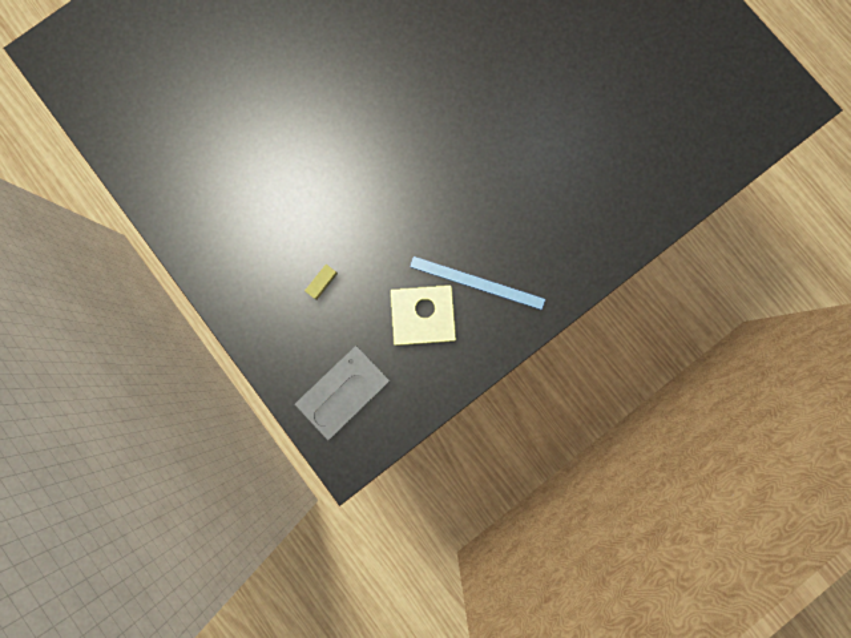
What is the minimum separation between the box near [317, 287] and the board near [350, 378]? Approx. 9.6 centimetres.
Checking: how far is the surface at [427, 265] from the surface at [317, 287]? Approx. 17.6 centimetres.
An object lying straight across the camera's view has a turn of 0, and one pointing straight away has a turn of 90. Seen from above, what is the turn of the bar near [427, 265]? Approx. 18 degrees.
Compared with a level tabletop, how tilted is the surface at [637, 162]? Approx. 0 degrees.
